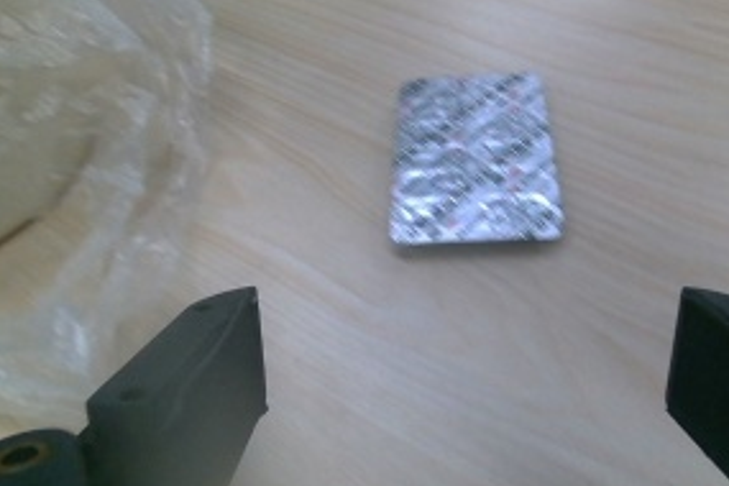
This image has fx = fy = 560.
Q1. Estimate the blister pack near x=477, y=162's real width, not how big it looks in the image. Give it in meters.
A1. ~0.060 m

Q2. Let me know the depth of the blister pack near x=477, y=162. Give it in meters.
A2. ~0.209 m

